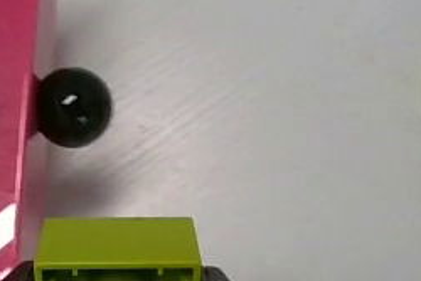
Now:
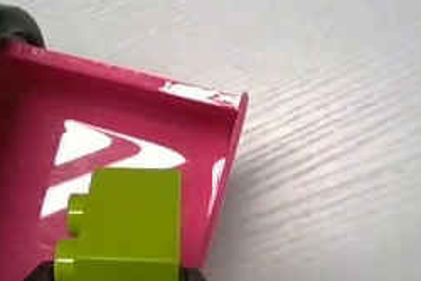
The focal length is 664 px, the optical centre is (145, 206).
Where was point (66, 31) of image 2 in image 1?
out of view
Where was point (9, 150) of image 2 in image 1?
out of view
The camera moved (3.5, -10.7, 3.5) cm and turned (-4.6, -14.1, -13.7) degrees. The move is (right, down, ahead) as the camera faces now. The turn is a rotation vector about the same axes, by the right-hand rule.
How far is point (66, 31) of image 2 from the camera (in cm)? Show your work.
In image 1: out of view, so can't triangulate
Estimated depth ≈ 32.6 cm
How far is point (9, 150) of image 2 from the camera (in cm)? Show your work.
In image 1: out of view, so can't triangulate
Estimated depth ≈ 24.2 cm
